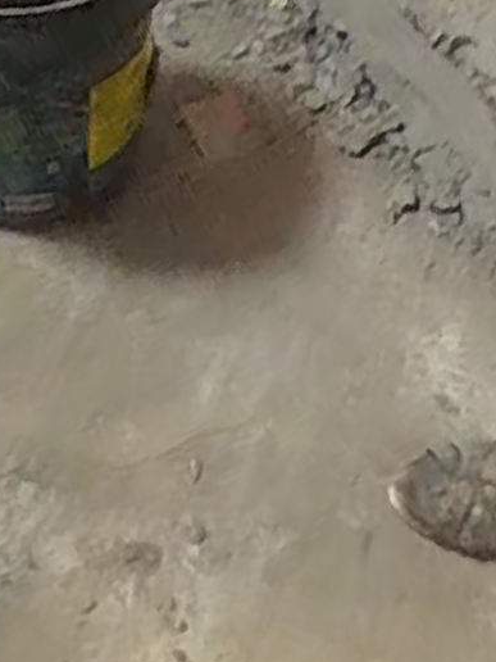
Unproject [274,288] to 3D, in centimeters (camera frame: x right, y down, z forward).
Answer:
(2.9, -4.7, 107.2)

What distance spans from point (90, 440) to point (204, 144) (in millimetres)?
393

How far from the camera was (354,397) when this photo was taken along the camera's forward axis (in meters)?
1.01

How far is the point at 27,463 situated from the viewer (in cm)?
92.6

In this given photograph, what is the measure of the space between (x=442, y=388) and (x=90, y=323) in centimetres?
36.8

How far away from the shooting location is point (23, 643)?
850mm

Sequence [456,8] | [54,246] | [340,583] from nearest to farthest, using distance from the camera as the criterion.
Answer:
[340,583] → [54,246] → [456,8]

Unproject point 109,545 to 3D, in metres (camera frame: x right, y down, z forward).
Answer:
(-0.127, 0.196, 0.899)

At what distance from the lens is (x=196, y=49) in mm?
1238

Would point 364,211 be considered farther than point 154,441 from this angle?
Yes

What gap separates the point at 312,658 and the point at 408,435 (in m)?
0.24

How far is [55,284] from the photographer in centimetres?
103.8

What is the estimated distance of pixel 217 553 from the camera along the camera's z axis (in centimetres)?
91.0

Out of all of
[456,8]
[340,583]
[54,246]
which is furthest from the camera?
[456,8]

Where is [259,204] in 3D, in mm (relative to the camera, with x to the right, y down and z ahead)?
(13, -144, 1117)

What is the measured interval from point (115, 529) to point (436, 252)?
474mm

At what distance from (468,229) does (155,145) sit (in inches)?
14.43

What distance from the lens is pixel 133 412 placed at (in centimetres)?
97.4

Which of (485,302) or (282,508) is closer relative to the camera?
(282,508)

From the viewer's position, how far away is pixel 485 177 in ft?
3.70

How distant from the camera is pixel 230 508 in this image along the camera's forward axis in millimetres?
932

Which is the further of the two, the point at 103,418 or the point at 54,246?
the point at 54,246

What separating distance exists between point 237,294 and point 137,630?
36.7cm
